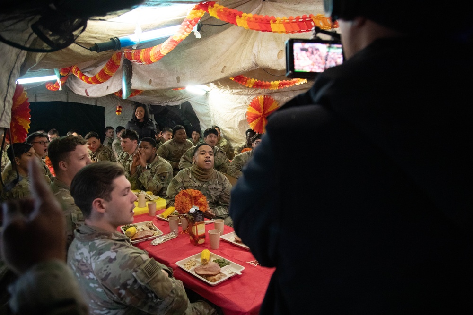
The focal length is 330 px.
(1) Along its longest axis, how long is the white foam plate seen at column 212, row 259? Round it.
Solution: Approx. 0.3 m.
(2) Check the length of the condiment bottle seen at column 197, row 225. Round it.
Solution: Approx. 0.2 m.
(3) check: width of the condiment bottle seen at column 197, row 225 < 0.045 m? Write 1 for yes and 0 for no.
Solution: 0
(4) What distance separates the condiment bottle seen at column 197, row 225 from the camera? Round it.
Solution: Approx. 1.6 m.
